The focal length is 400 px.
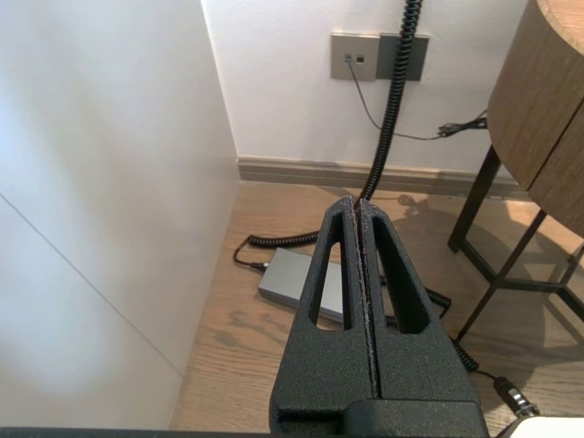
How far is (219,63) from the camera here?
2.545 ft

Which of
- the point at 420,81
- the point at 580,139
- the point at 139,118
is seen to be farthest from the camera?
the point at 420,81

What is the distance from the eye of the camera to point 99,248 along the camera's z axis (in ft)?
1.53

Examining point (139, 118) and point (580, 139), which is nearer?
point (580, 139)

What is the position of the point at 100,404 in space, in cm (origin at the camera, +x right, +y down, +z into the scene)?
(-22.9, 22.3, 49.0)

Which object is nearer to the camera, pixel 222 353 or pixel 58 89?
pixel 58 89

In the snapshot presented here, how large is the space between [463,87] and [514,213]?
0.35m

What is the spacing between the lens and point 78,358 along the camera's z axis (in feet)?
1.46

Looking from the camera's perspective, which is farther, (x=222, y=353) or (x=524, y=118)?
(x=222, y=353)

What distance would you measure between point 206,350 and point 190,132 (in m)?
0.41

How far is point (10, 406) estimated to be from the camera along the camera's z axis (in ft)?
1.17

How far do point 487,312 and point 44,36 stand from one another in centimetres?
80.7

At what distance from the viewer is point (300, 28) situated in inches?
27.24

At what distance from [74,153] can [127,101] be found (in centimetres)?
11.5

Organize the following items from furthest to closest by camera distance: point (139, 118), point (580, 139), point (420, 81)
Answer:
point (420, 81), point (139, 118), point (580, 139)

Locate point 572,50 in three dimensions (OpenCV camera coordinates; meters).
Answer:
(0.237, -0.143, 0.315)

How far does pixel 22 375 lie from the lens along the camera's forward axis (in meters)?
0.37

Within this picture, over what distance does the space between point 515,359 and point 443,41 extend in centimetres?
59.2

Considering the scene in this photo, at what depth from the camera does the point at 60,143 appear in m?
0.39

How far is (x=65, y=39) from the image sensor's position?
15.29 inches

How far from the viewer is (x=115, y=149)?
1.578 feet

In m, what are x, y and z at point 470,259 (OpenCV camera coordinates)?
(0.365, 0.082, 0.780)

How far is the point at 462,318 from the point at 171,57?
68.7 cm
